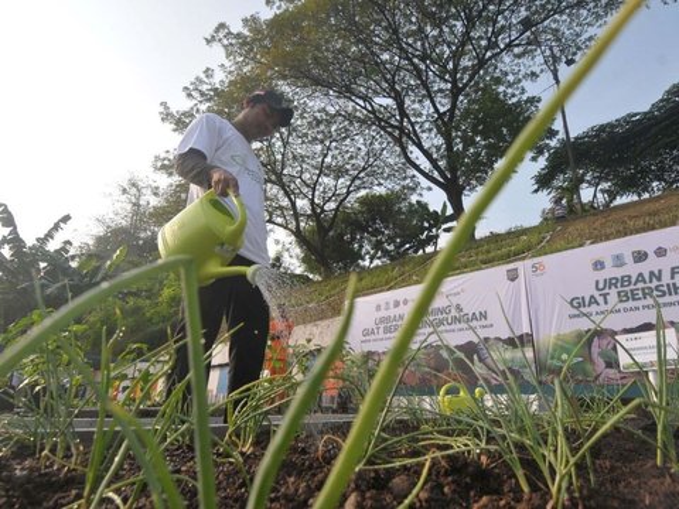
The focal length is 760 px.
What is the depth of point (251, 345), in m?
3.78
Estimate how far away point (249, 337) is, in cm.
379.5
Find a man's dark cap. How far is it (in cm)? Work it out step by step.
Location: (273, 103)
Endpoints: (253, 92), (292, 118)
Apparent size = sqrt((292 - 253)^2 + (118 - 92)^2) = 47 px
True size ≈ 25.6 cm
Distance = focal length * true size / apparent size = 760 * 25.6 / 47 = 414.0 cm
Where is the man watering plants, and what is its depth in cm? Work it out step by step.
Location: (244, 178)
Endpoints: (229, 390), (252, 94)
Apparent size = sqrt((252 - 229)^2 + (390 - 94)^2) = 297 px
True size ≈ 150.4 cm
Distance = focal length * true size / apparent size = 760 * 150.4 / 297 = 384.9 cm
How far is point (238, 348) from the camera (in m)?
3.76
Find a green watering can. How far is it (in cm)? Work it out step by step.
Location: (208, 238)
Endpoints: (176, 215), (256, 270)
Apparent size = sqrt((256 - 176)^2 + (270 - 215)^2) = 97 px
True size ≈ 36.1 cm
Distance = focal length * true size / apparent size = 760 * 36.1 / 97 = 282.8 cm
